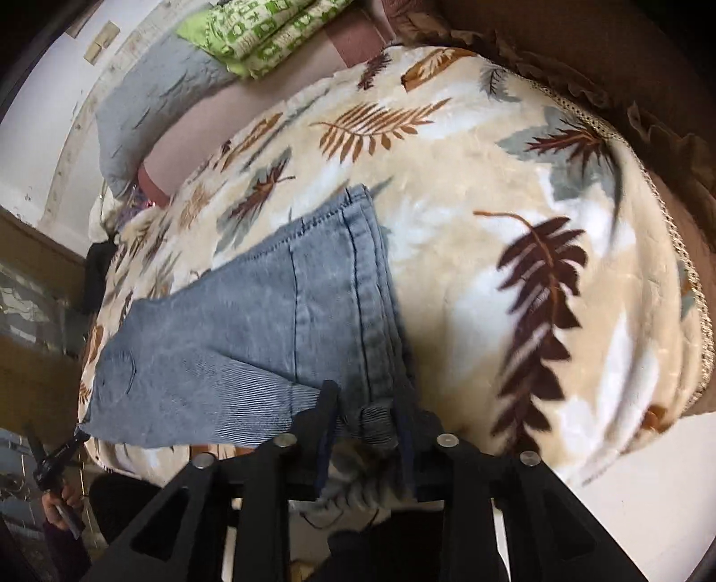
[request] Determine whether the spot at pixel (480, 412) is positioned farther from the camera than the spot at pixel (349, 212).
[reply] No.
[request] How much distance separates the camera from the spot at pixel (397, 537), in cm? Just the number.
[reply] 12.3
[request] In terms of distance to the camera, which is greater: the spot at pixel (531, 124) or the spot at pixel (400, 381)?
[reply] spot at pixel (531, 124)
[request] is the spot at pixel (199, 239) nearer to camera compared to the spot at pixel (350, 143)
[reply] No.
[request] Distance, the spot at pixel (531, 124) to the spot at pixel (350, 143), in cm? Just the number.
[reply] 20.1
[request] How far are the spot at pixel (480, 412) and the spot at pixel (397, 537) from each other, in cm? Just the number.
[reply] 9.1
[request] Between the spot at pixel (400, 381) and the spot at pixel (349, 212), how far is it, in cm? Just the number.
[reply] 13.9
